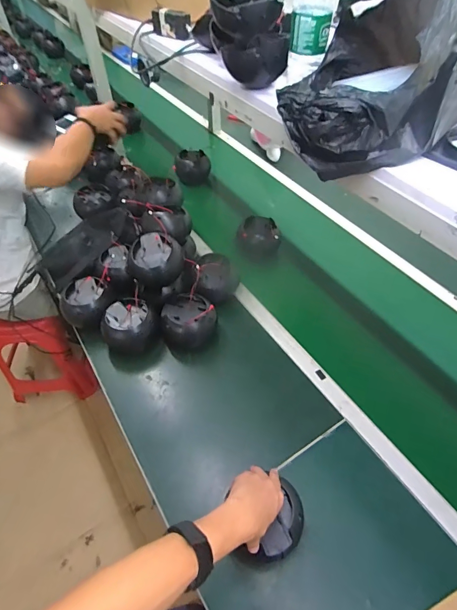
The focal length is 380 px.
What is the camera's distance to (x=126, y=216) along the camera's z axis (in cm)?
106.7

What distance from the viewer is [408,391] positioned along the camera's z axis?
3.192 feet

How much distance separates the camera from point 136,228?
3.503ft

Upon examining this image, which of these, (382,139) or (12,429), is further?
(12,429)

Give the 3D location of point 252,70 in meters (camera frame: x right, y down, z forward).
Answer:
(0.042, -0.404, 0.654)

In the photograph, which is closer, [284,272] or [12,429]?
[284,272]

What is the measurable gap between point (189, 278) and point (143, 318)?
0.164 m

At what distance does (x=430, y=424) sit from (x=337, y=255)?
867 millimetres

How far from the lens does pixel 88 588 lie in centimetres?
33.5

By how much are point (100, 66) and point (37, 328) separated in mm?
901

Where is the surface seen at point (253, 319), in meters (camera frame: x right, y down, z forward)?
(0.065, 0.036, 0.959)

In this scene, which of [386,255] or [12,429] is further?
[12,429]

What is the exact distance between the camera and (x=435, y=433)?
2.978 ft

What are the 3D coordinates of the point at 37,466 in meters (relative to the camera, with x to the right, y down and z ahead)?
(-0.753, 0.637, 1.531)

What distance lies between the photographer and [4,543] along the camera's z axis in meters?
1.360

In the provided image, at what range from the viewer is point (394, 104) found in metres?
0.455

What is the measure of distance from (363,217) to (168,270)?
0.700m

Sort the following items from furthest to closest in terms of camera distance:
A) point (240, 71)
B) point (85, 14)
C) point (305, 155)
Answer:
point (85, 14) > point (240, 71) > point (305, 155)

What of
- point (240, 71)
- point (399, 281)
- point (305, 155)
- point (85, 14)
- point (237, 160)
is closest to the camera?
point (305, 155)

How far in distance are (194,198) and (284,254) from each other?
613 mm

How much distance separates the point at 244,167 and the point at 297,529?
1.411 meters

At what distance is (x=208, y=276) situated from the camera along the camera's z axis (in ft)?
3.183

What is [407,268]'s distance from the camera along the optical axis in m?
1.109
